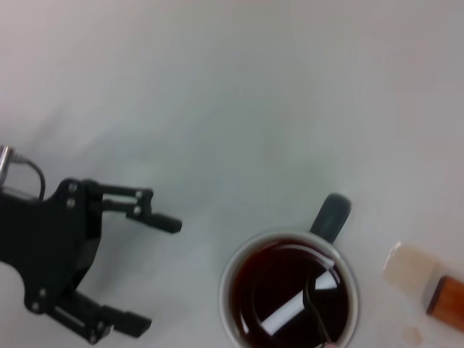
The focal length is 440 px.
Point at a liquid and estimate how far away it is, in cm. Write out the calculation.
Pixel: (271, 315)
Edge pixels: (231, 293), (346, 293)
Apparent size = 346 - 231 = 115 px
Actual size ≈ 8.3 cm
Distance = focal length · actual size / apparent size = 440 · 8.3 / 115 = 31.8 cm
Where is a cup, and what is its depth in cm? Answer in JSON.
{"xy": [332, 215], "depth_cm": 32.9}
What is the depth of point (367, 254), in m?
0.329
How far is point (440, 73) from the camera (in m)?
0.359
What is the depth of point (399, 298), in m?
0.318
